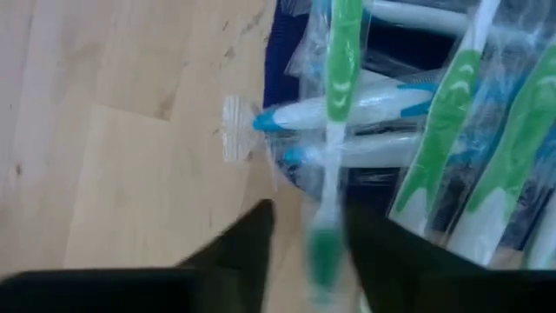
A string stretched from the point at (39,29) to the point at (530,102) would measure 23 centimeters.
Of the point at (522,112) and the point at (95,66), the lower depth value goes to the point at (522,112).
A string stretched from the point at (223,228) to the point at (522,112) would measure 13 centimeters.
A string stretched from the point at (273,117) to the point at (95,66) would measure 10 centimeters.
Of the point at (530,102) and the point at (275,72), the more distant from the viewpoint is the point at (275,72).
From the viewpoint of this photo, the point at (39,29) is 15 centimeters away.
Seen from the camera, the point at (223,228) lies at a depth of 14 centimeters.
